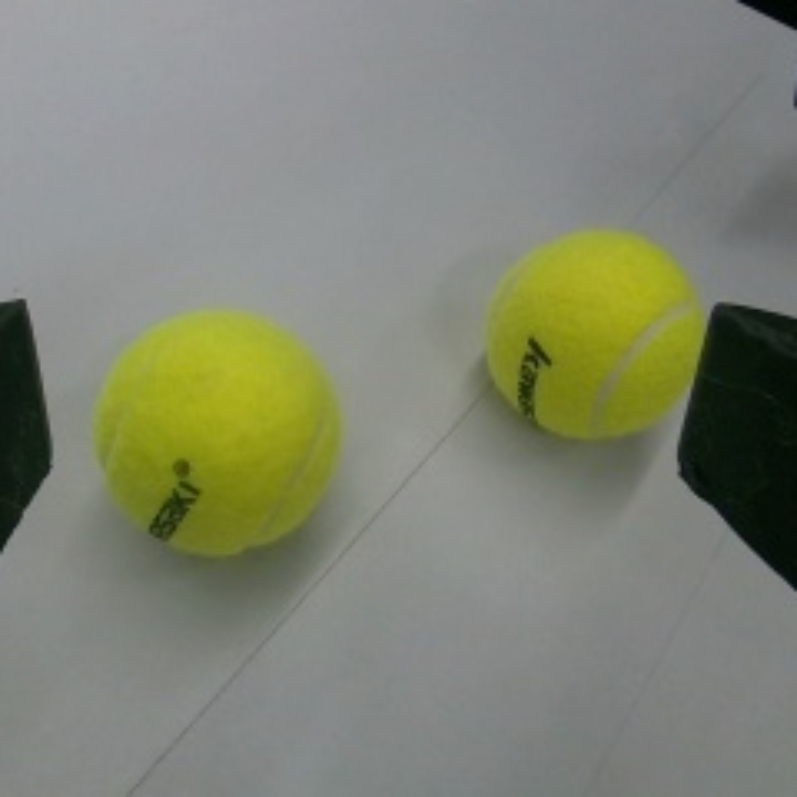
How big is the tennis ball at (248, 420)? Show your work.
True span ≈ 6.1 cm
Endpoints: (104, 469), (334, 392)
Apparent span = √((334 - 104)² + (469 - 392)²) = 243 px
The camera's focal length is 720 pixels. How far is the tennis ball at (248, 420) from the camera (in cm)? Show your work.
Depth = focal length · true span / apparent span = 720 · 6.1 / 243 = 18.1 cm
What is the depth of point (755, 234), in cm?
32.3
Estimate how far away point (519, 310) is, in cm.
21.9
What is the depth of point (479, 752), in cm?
19.6
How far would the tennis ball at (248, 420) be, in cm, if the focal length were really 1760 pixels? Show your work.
Depth = focal length · true span / apparent span = 1760 · 6.1 / 243 = 44.2 cm
